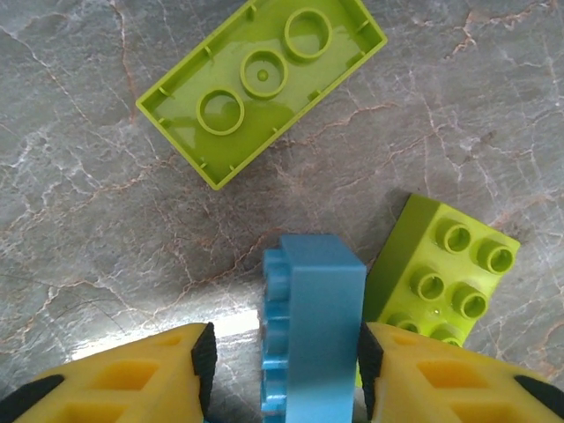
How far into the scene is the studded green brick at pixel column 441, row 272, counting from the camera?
About 10.4 cm.

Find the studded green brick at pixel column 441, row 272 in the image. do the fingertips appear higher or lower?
The fingertips are lower in the image.

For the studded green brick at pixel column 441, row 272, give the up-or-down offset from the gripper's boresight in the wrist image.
Around 0.9 cm up, I think.

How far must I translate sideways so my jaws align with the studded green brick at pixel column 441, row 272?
Just about 4.7 cm right.

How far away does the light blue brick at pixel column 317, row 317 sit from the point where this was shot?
8.7 cm from the camera.

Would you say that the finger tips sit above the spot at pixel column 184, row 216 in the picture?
No.

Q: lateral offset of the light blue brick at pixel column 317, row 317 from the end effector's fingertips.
From here, 0.8 cm right.

